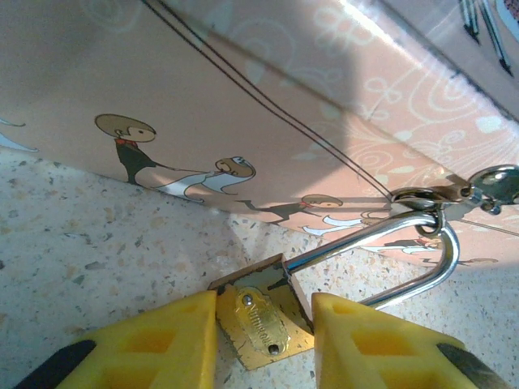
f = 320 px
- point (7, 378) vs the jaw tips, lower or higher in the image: Lower.
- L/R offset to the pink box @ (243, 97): Left 0.004 meters.
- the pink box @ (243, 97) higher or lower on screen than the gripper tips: Higher.
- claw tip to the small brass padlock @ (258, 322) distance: 0.005 meters.
